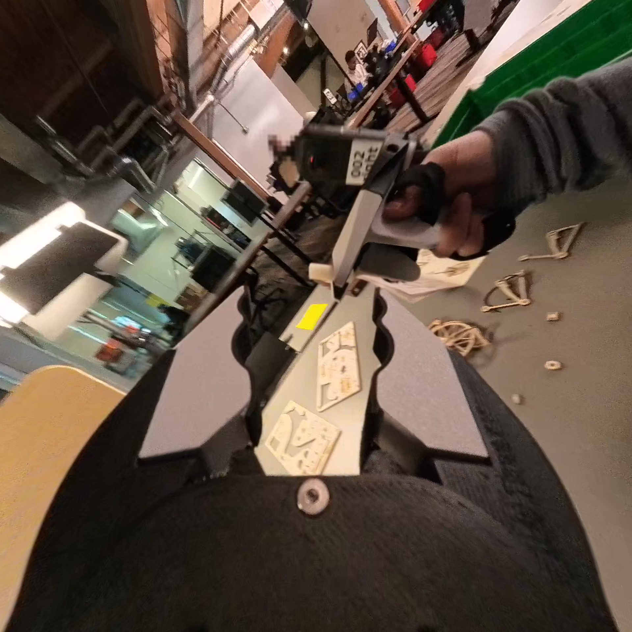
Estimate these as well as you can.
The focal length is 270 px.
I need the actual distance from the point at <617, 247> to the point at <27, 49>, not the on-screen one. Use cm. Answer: 459.7 cm
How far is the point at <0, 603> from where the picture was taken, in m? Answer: 0.347 m
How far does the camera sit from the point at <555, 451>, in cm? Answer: 20.7 cm
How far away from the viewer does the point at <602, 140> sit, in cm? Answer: 19.1 cm
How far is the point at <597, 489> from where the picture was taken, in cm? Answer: 18.2 cm
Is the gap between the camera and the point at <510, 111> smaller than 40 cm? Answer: Yes
